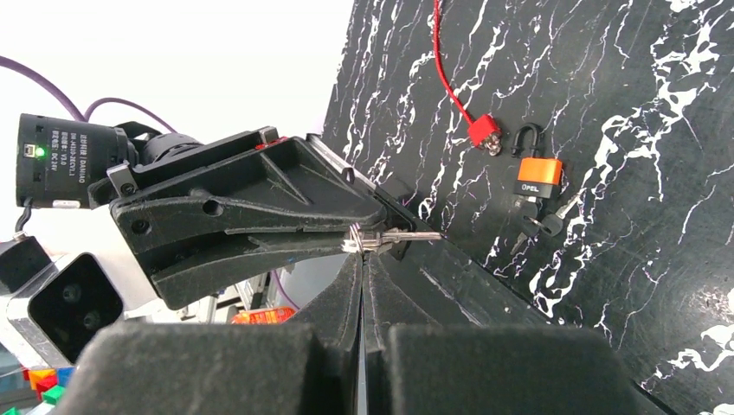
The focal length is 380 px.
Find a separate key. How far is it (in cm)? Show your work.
Pixel: (551, 228)
Opposite edges: (544, 232), (580, 196)
Size in pixels = sqrt((580 - 544)**2 + (232 - 196)**2) = 51 px
Physical size ~ 5.2 cm
Depth = focal length * physical size / size in pixels = 380 * 5.2 / 51 = 38.7 cm
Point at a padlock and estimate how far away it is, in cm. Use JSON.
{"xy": [538, 175], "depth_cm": 40.0}
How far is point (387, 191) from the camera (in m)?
0.648
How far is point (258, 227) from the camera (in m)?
0.179
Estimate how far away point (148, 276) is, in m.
0.188
